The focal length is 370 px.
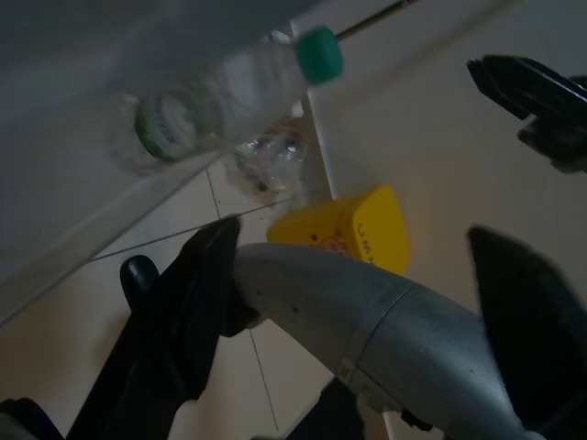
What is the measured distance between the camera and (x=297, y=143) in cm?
98.7

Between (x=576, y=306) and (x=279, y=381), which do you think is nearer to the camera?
(x=576, y=306)

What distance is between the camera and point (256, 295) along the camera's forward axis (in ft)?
1.087

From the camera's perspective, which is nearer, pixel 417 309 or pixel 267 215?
pixel 417 309

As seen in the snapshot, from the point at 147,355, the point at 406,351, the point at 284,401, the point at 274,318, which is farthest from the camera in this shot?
the point at 284,401

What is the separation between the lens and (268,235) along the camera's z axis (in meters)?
0.941

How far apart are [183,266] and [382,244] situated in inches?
30.92

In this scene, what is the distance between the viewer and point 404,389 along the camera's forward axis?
218mm

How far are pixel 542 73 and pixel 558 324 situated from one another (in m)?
0.237

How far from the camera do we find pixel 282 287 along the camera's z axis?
0.300 metres

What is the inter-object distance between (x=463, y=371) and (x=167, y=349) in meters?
0.179

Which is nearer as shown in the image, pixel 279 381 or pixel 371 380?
pixel 371 380

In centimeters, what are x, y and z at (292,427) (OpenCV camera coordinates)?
(-0.8, 52.4, 91.1)

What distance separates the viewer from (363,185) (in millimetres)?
948

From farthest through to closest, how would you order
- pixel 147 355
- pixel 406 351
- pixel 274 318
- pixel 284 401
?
pixel 284 401, pixel 274 318, pixel 406 351, pixel 147 355

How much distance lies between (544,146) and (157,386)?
313 mm

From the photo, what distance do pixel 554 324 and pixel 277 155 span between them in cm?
90.6

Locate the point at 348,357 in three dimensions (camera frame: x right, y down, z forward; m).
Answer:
(0.036, 0.093, 0.249)

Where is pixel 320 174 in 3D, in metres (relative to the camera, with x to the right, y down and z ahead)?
(0.070, -0.127, 0.991)

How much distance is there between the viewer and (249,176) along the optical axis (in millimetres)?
920

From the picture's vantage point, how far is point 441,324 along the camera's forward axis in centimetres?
21.4

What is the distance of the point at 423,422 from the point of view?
218mm

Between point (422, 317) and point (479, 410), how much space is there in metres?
0.055
